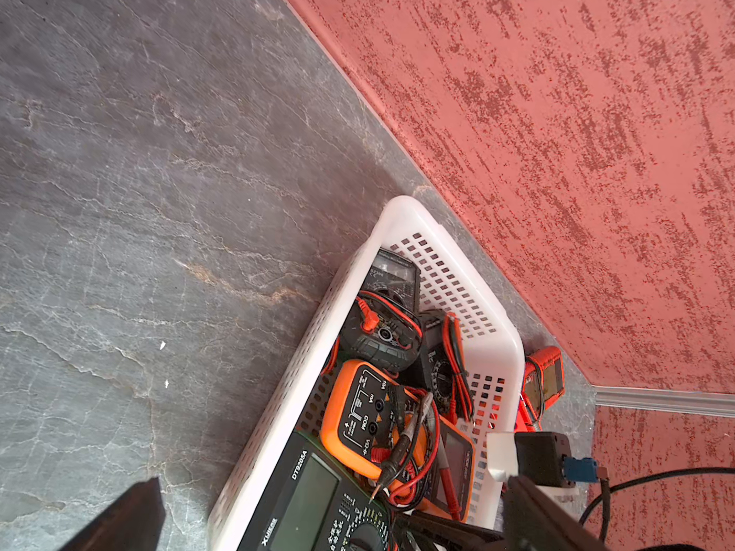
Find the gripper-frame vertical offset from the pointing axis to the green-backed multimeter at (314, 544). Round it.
down: 0.18 meters
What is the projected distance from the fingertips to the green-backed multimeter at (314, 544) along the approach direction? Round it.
approx. 0.09 meters
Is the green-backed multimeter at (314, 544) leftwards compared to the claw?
yes
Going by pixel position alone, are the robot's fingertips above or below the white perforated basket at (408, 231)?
below
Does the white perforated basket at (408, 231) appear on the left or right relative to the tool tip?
right
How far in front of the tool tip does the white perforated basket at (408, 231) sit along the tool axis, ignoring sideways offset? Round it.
approx. 0.28 meters
